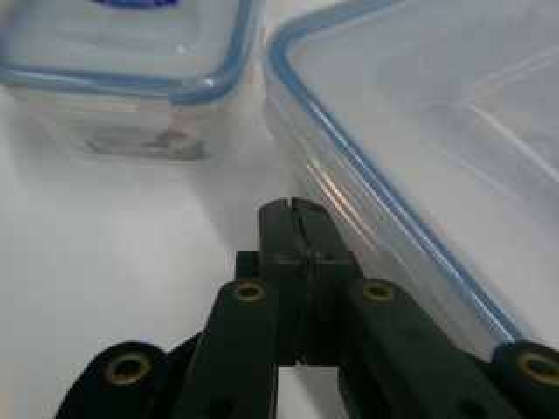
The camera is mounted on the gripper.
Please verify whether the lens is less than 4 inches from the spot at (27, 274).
no
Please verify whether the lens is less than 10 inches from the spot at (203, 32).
yes
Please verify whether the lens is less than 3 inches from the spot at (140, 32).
no
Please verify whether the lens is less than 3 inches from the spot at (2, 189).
no
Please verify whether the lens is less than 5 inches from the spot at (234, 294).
yes
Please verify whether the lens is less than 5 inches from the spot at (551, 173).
no
